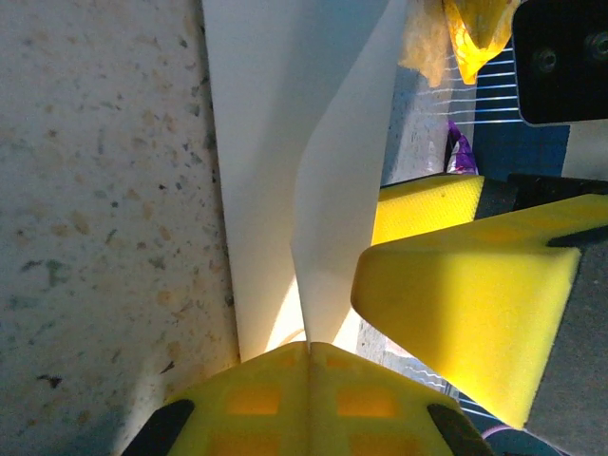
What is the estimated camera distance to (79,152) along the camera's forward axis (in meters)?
0.052

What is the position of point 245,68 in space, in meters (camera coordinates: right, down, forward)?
(-0.013, -0.035, 0.082)

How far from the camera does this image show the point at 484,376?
69 millimetres

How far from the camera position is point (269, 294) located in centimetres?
9.8

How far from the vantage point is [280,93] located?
9.3cm

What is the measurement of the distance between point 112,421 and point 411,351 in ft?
0.185

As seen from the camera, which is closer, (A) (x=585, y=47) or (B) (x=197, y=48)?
(B) (x=197, y=48)

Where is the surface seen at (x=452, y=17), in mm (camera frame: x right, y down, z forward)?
(107, -151, 263)

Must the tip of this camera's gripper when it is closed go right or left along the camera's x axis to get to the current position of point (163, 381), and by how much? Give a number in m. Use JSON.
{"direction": "left", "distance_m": 0.028}

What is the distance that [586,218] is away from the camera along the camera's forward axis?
0.248ft

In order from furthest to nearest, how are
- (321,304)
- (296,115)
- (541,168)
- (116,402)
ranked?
(541,168) → (321,304) → (296,115) → (116,402)

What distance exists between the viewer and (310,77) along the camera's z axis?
0.342 ft

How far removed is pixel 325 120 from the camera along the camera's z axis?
111 mm

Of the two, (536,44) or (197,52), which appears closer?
(197,52)

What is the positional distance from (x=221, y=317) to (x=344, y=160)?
0.220ft

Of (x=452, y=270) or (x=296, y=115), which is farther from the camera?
(x=296, y=115)

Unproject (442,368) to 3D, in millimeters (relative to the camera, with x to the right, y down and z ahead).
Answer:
(27, 28, 73)

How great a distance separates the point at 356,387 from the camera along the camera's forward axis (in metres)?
0.070

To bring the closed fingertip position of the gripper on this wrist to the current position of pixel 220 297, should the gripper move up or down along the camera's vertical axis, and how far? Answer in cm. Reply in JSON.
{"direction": "up", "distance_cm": 1.9}

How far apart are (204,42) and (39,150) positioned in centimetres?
3.8

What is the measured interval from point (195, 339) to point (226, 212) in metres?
0.027

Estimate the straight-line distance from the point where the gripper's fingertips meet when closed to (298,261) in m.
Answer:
0.029

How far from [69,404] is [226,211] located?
0.044m

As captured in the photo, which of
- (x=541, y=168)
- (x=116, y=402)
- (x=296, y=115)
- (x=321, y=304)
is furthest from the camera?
(x=541, y=168)

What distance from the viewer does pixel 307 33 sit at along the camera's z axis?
10.1 centimetres

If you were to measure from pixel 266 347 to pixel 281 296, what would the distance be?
14 mm

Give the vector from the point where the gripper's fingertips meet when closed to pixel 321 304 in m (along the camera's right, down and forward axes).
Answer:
(0.004, -0.009, 0.028)
